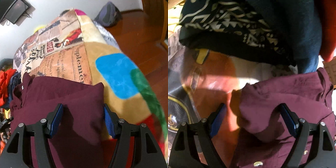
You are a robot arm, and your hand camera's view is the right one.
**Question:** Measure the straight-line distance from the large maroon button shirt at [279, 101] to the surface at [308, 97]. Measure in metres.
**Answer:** I get 0.059 m.

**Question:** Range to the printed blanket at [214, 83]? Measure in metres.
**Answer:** The camera is 0.110 m from the printed blanket at [214, 83].

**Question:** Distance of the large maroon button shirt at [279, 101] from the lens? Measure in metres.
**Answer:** 0.094 m, roughly.

